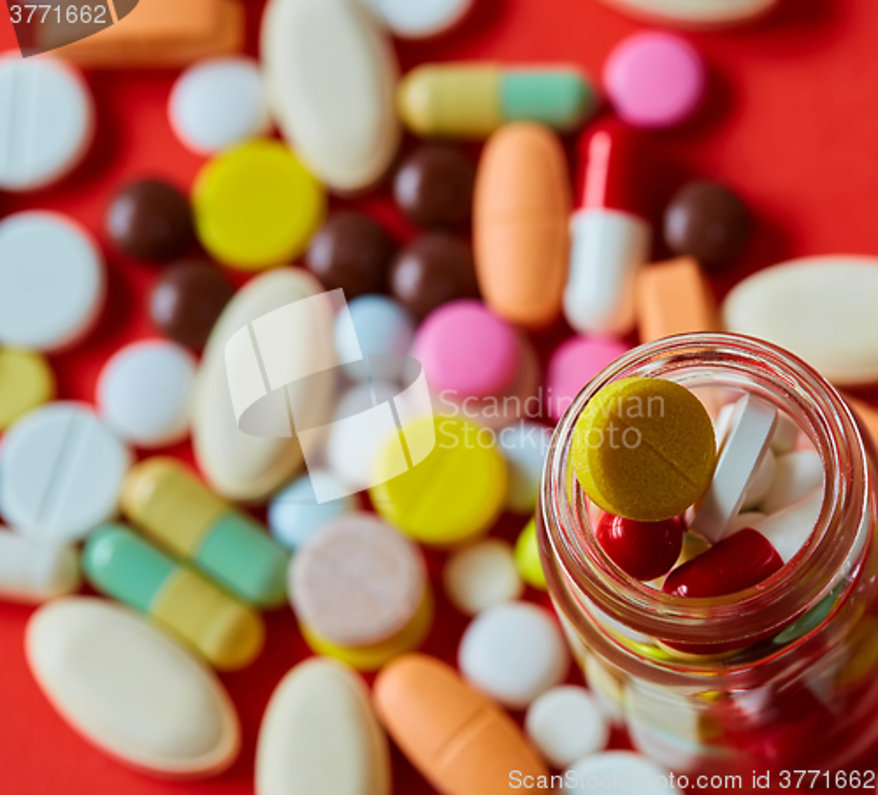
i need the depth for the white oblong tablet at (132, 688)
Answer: The white oblong tablet at (132, 688) sits about 13.6 cm away.
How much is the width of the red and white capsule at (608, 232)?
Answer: 0.7 cm, roughly.
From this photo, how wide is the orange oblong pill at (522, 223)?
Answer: My estimate is 0.9 cm.
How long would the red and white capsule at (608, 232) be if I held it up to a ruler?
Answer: Around 2.0 cm, longest side.
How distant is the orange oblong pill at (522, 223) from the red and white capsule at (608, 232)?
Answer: It comes to 0.8 cm.
